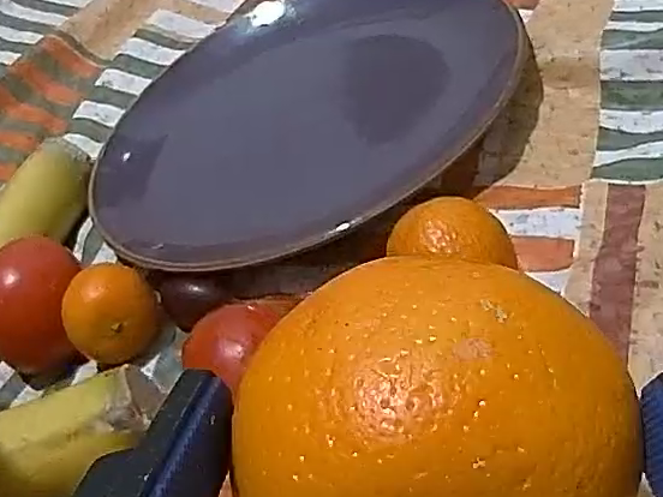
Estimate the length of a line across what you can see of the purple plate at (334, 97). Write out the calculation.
True size: about 19.1 cm
Edges: (95, 221), (514, 12)
Apparent size = sqrt((514 - 95)^2 + (221 - 12)^2) = 468 px
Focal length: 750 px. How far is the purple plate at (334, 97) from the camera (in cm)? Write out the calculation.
Depth = focal length * true size / apparent size = 750 * 19.1 / 468 = 30.6 cm
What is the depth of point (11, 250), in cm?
24.0
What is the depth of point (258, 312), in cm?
19.3
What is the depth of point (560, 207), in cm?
23.6
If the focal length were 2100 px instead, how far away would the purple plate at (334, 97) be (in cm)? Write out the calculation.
Depth = focal length * true size / apparent size = 2100 * 19.1 / 468 = 85.7 cm
